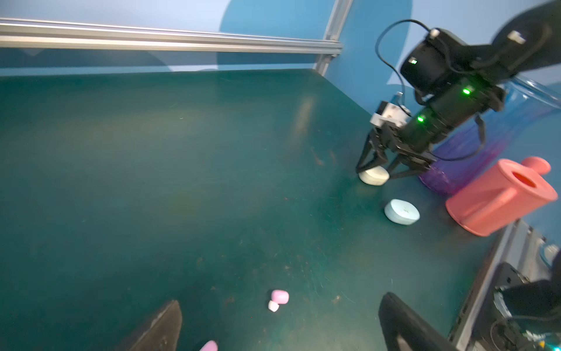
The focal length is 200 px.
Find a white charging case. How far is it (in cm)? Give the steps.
Pixel: (374, 176)
Edge pixels: (362, 181), (387, 172)
Apparent size = sqrt((387 - 362)**2 + (181 - 172)**2) = 27 px
Actual size ~ 5.6 cm
Distance = focal length * actual size / apparent size = 200 * 5.6 / 27 = 41.5 cm
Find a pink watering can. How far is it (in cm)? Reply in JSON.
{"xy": [500, 197], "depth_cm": 35.0}
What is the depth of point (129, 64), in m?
0.44
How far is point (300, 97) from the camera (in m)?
0.58
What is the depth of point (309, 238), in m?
0.31
